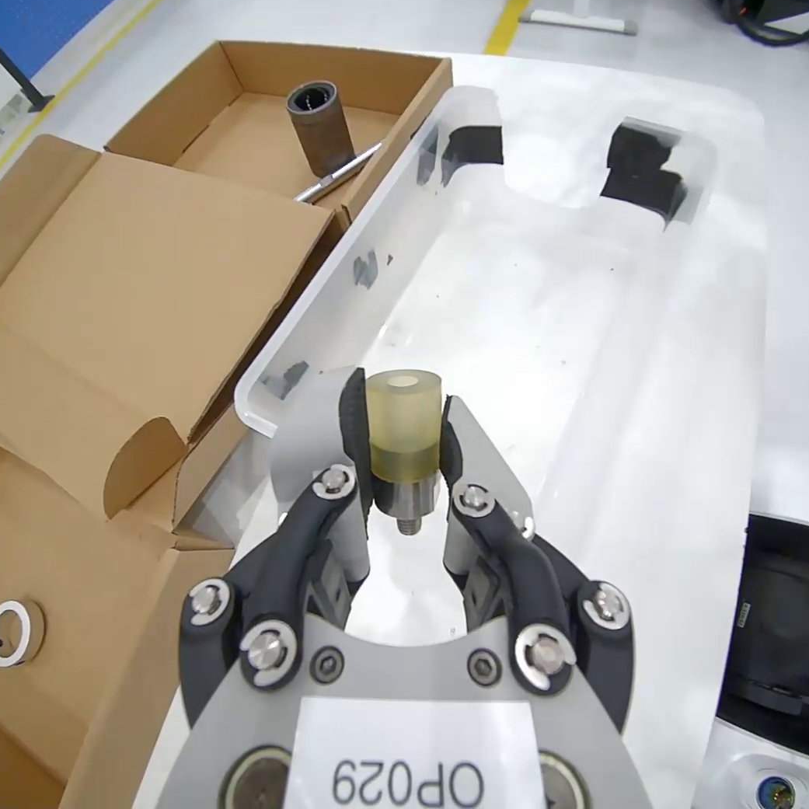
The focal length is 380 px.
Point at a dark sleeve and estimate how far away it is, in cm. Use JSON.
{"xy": [319, 124], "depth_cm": 35.0}
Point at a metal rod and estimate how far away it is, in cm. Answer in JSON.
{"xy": [340, 172], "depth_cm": 38.5}
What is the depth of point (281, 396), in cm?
24.2
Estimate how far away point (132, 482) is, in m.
0.219
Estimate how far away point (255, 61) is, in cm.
44.3
